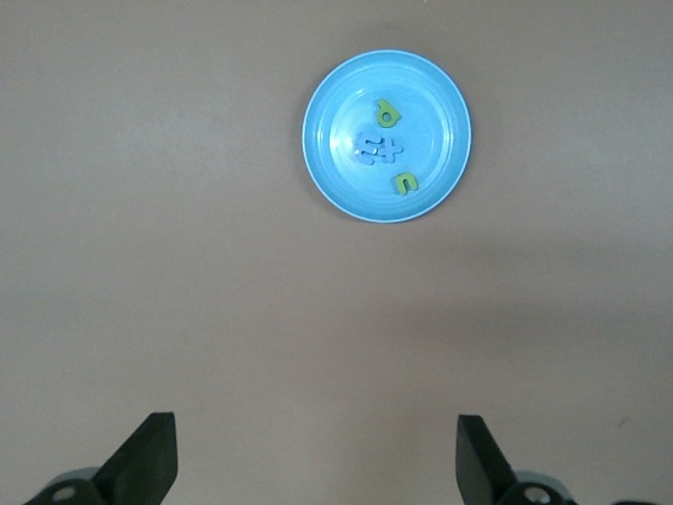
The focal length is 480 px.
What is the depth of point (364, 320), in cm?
62.6
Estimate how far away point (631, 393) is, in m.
0.633
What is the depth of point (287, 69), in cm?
57.8
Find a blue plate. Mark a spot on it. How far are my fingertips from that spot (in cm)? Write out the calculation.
Where the fingertips would meet: pixel (316, 442), depth ≈ 16.4 cm
Blue plate: pixel (386, 121), depth ≈ 57.6 cm
Forward = object depth - fingertip depth = 57.6 - 16.4 = 41.2 cm
Right of the fingertips ≈ 6.0 cm
Down from the fingertips ≈ -23.1 cm
Distance = √(forward² + right² + down²) = √(41.2² + 6.0² + (-23.1)²) = 47.6 cm
